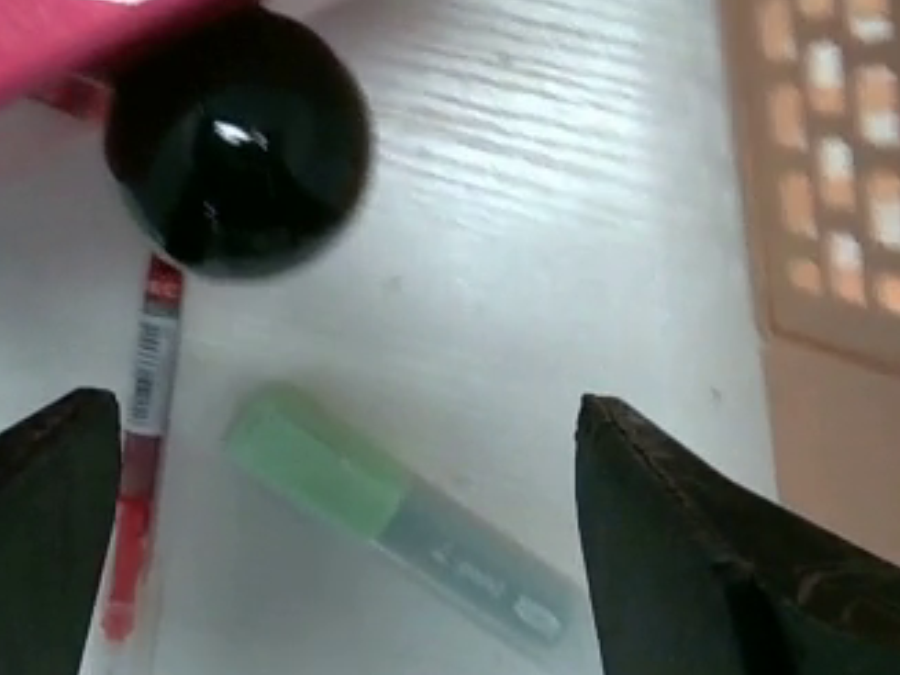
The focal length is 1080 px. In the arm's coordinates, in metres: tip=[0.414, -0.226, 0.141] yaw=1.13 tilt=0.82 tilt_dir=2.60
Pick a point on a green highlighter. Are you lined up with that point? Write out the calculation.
Green highlighter: at (287, 444)
Where the gripper would land if lowered straight down: (311, 327)
Error right in the picture ≈ -0.007 m
Error up in the picture ≈ -0.028 m
Picture right, in the arm's axes = (cos(yaw), sin(yaw)) = (cos(1.13), sin(1.13)) = (0.427, 0.904)
Picture up, in the arm's axes = (-sin(yaw), cos(yaw)) = (-0.904, 0.427)
Move = error right × picture right + error up × picture up = -0.007 × (0.427, 0.904) + (-0.028) × (-0.904, 0.427) = (0.022, -0.018) m
Goal = tip + move = (0.414, -0.226) + (0.022, -0.018) = (0.436, -0.244) m
Length of the move = √(0.022² + (-0.018)²) = 0.028 m
Lined up (within 0.02 m)? 0.028 ≥ 0.02, so no
